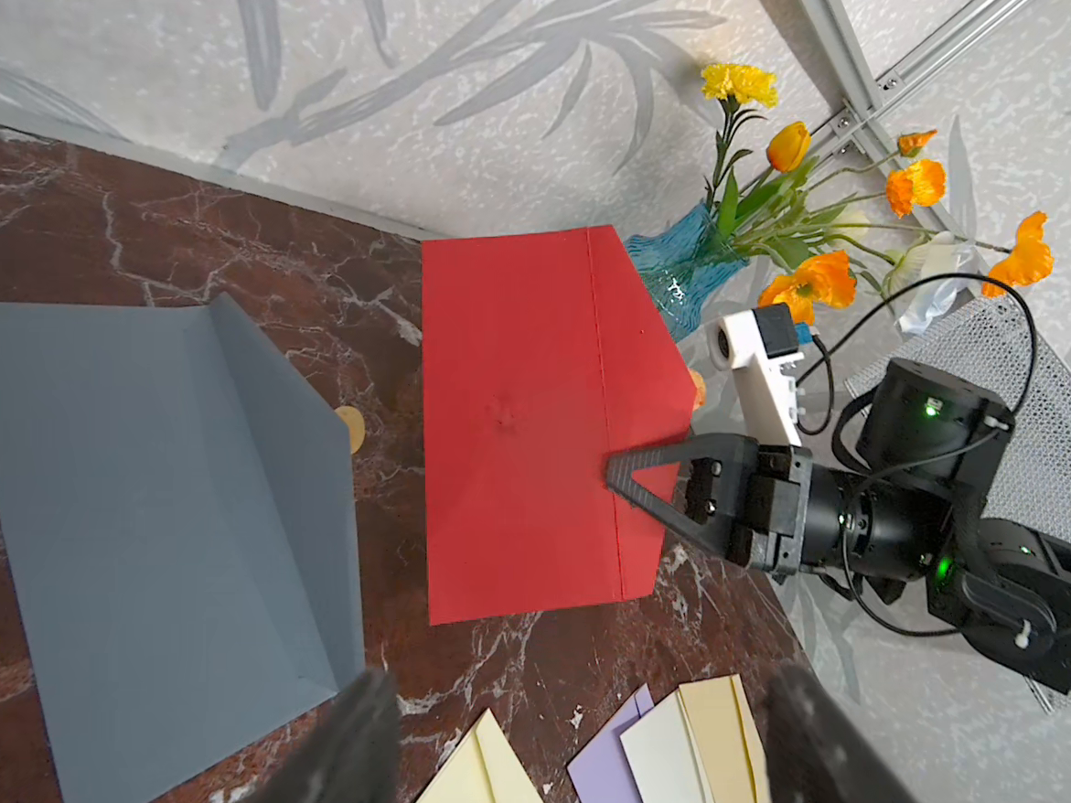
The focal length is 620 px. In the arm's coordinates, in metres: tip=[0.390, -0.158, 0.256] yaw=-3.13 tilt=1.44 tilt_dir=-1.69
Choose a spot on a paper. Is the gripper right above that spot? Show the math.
Paper: at (162, 442)
Going straight down, the gripper lands: below the picture
Gap right in the picture ≈ -0.064 m
Gap up in the picture ≈ 0.178 m
Picture right, in the arm's axes = (cos(yaw), sin(yaw)) = (cos(-3.13), sin(-3.13)) = (-1.000, -0.012)
Picture up, in the arm's axes = (-sin(yaw), cos(yaw)) = (0.012, -1.000)
Move = gap right × picture right + gap up × picture up = -0.064 × (-1.000, -0.012) + 0.178 × (0.012, -1.000) = (0.066, -0.177) m
New position = tip + move = (0.390, -0.158) + (0.066, -0.177) = (0.456, -0.335) m
Distance to move = √(0.066² + (-0.177)²) = 0.189 m
Lined up (within 0.02 m)? 0.189 ≥ 0.02, so no
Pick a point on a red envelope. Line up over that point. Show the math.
Red envelope: at (552, 366)
Going straight down, the gripper lands: below the picture
Gap right in the picture ≈ 0.076 m
Gap up in the picture ≈ 0.232 m
Picture right, in the arm's axes = (cos(yaw), sin(yaw)) = (cos(-3.13), sin(-3.13)) = (-1.000, -0.012)
Picture up, in the arm's axes = (-sin(yaw), cos(yaw)) = (0.012, -1.000)
Move = gap right × picture right + gap up × picture up = 0.076 × (-1.000, -0.012) + 0.232 × (0.012, -1.000) = (-0.073, -0.233) m
New position = tip + move = (0.390, -0.158) + (-0.073, -0.233) = (0.317, -0.391) m
Distance to move = √((-0.073)² + (-0.233)²) = 0.244 m
Lined up already (within 0.02 m)? 0.244 ≥ 0.02, so no
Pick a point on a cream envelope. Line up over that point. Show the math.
Cream envelope: at (674, 789)
Going straight down, the gripper lands: below the picture
Gap right in the picture ≈ 0.336 m
Gap up in the picture ≈ 0.127 m
Picture right, in the arm's axes = (cos(yaw), sin(yaw)) = (cos(-3.13), sin(-3.13)) = (-1.000, -0.012)
Picture up, in the arm's axes = (-sin(yaw), cos(yaw)) = (0.012, -1.000)
Move = gap right × picture right + gap up × picture up = 0.336 × (-1.000, -0.012) + 0.127 × (0.012, -1.000) = (-0.334, -0.131) m
New position = tip + move = (0.390, -0.158) + (-0.334, -0.131) = (0.056, -0.289) m
Distance to move = √((-0.334)² + (-0.131)²) = 0.359 m
Lined up already (within 0.02 m)? 0.359 ≥ 0.02, so no
